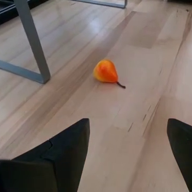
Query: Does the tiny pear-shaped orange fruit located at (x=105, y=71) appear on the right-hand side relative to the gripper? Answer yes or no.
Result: no
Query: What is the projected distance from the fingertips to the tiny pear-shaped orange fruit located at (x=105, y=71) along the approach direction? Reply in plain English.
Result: Projected onto the approach axis, the distance from the fingertips to the tiny pear-shaped orange fruit located at (x=105, y=71) comes to 14.0 centimetres.
